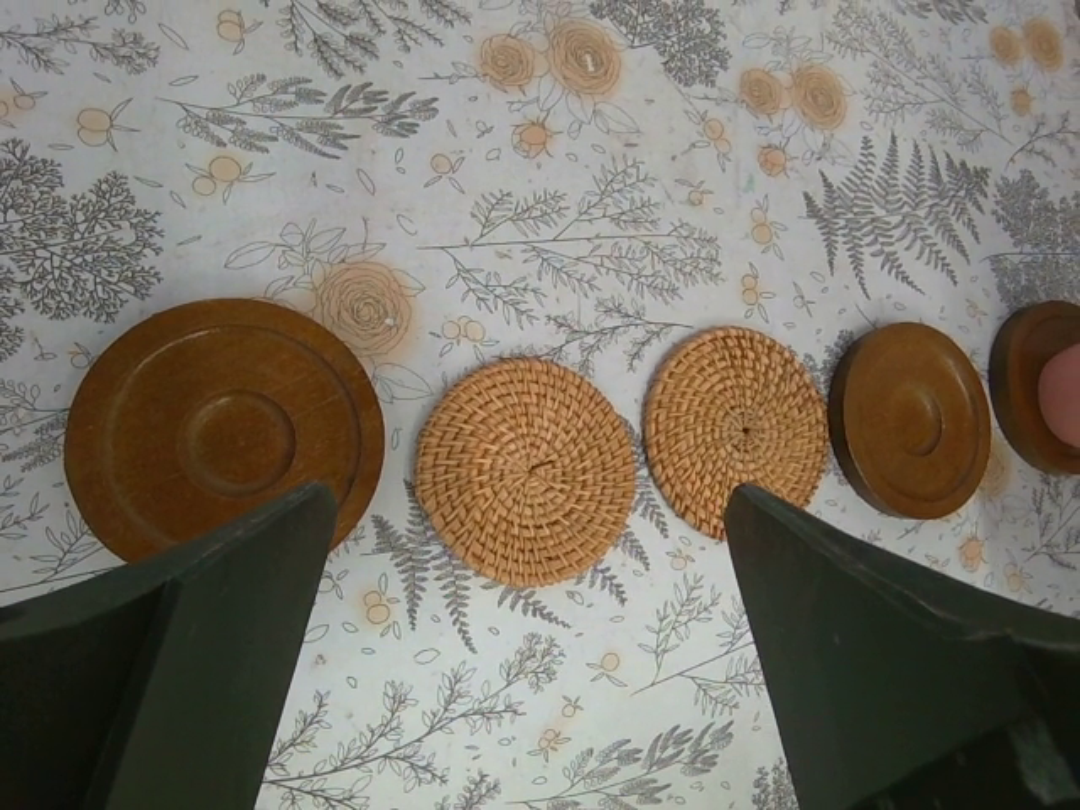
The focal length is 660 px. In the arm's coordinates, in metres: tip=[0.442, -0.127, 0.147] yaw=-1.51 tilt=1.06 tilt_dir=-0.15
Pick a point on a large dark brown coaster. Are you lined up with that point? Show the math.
Large dark brown coaster: pixel (1040, 329)
Going straight down, the gripper lands at: (423, 504)
Offset right in the picture ≈ 0.372 m
Offset up in the picture ≈ 0.107 m
Picture right, in the arm's axes = (cos(yaw), sin(yaw)) = (cos(-1.51), sin(-1.51)) = (0.061, -0.998)
Picture up, in the arm's axes = (-sin(yaw), cos(yaw)) = (0.998, 0.061)
Move = offset right * picture right + offset up * picture up = 0.372 * (0.061, -0.998) + 0.107 * (0.998, 0.061) = (0.129, -0.365) m
New position = tip + move = (0.442, -0.127) + (0.129, -0.365) = (0.571, -0.492) m
Distance to move = sqrt(0.129^2 + (-0.365)^2) = 0.387 m
Lined up (within 0.02 m)? 0.387 >= 0.02, so no
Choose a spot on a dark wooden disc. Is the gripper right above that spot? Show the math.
Dark wooden disc: pixel (226, 404)
Going straight down, the gripper lands at: (423, 504)
Offset right in the picture ≈ -0.075 m
Offset up in the picture ≈ 0.037 m
Picture right, in the arm's axes = (cos(yaw), sin(yaw)) = (cos(-1.51), sin(-1.51)) = (0.061, -0.998)
Picture up, in the arm's axes = (-sin(yaw), cos(yaw)) = (0.998, 0.061)
Move = offset right * picture right + offset up * picture up = -0.075 * (0.061, -0.998) + 0.037 * (0.998, 0.061) = (0.032, 0.077) m
New position = tip + move = (0.442, -0.127) + (0.032, 0.077) = (0.474, -0.050) m
Distance to move = sqrt(0.032^2 + 0.077^2) = 0.083 m
Lined up (within 0.02 m)? 0.083 >= 0.02, so no
